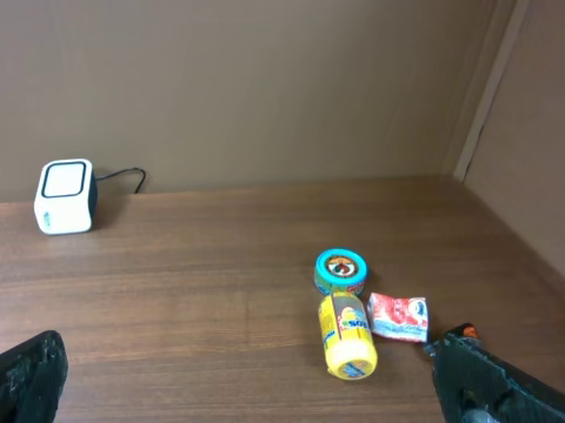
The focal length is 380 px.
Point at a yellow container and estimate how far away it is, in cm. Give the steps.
Position in the image: (345, 333)
Opposite edges: (338, 293), (355, 378)
Size in the image = √((355 − 338)² + (378 − 293)²) = 87 px
True size ≈ 9.8 cm
Distance = focal length × true size ÷ size in the image = 380 × 9.8 ÷ 87 = 42.8 cm
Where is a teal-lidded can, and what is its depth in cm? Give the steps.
Position in the image: (340, 274)
Opposite edges: (314, 272), (367, 272)
Size in the image = 367 − 314 = 53 px
True size ≈ 7.5 cm
Distance = focal length × true size ÷ size in the image = 380 × 7.5 ÷ 53 = 53.8 cm
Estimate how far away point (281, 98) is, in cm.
70.9
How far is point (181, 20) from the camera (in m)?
0.618
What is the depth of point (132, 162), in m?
0.758
